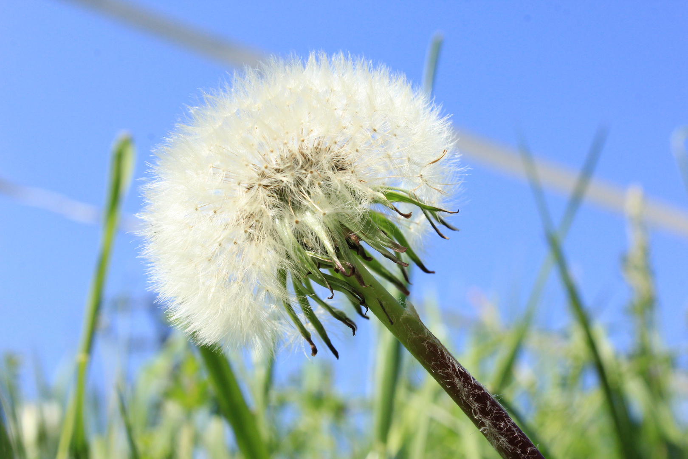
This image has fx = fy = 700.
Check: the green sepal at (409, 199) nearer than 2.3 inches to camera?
No.
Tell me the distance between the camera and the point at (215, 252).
~3.8 inches.
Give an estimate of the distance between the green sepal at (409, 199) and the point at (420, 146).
~0.5 inches.
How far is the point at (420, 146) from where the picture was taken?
~4.0 inches.
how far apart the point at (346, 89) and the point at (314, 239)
~0.9 inches.
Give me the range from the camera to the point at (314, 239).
~3.5 inches.
